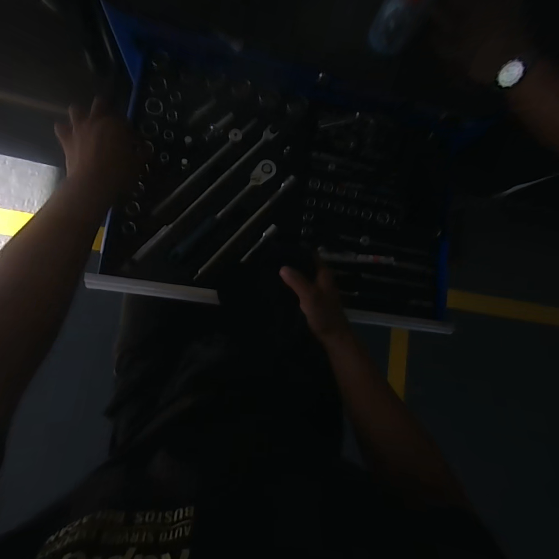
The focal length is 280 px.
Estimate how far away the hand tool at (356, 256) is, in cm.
50.2
